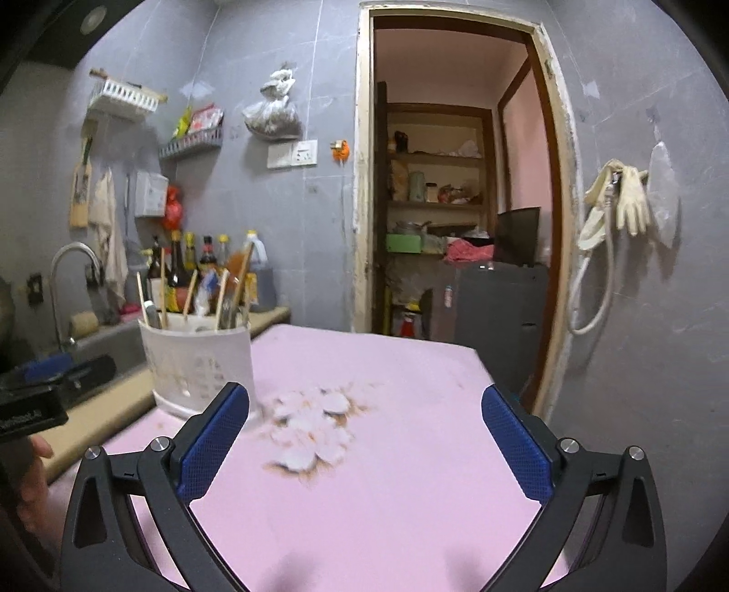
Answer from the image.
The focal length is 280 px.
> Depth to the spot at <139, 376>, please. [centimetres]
36.9 cm
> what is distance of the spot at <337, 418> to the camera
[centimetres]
33.4 cm
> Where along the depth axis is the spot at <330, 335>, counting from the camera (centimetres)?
61.9 cm
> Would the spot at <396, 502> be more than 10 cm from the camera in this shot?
yes
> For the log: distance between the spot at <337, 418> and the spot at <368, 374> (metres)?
0.132 m
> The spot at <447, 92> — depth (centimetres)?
165.3 cm
